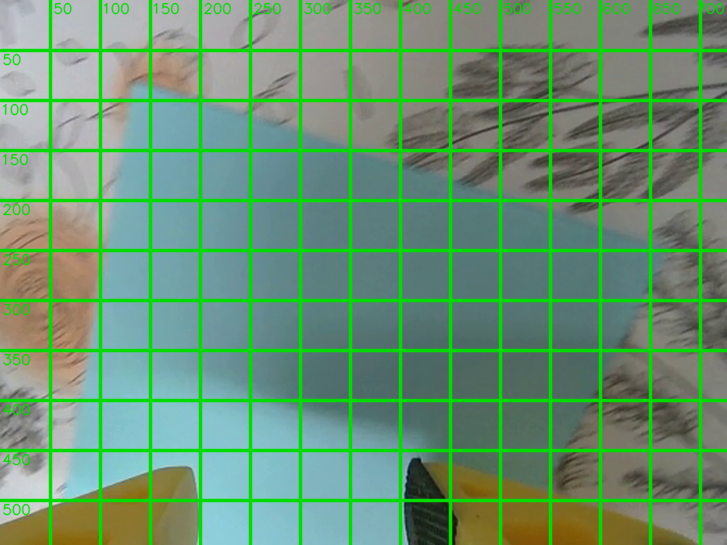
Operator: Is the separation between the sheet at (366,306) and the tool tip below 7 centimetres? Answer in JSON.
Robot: {"estimate": true}
